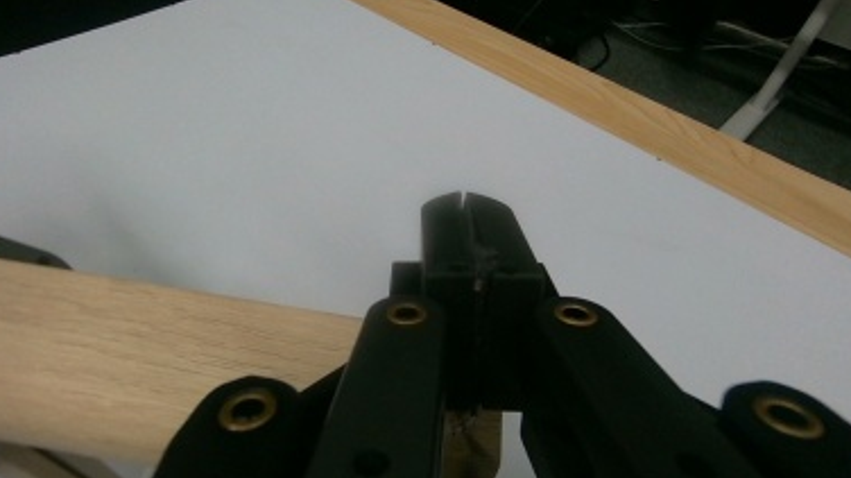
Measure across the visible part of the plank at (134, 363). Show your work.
True span ≈ 2.8 cm
Opposite edges: (120, 456), (147, 284)
Span in pixels = sqrt((147 - 120)^2 + (456 - 284)^2) = 174 px
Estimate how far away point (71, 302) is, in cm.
8.7
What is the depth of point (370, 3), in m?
0.494
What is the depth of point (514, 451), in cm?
19.5
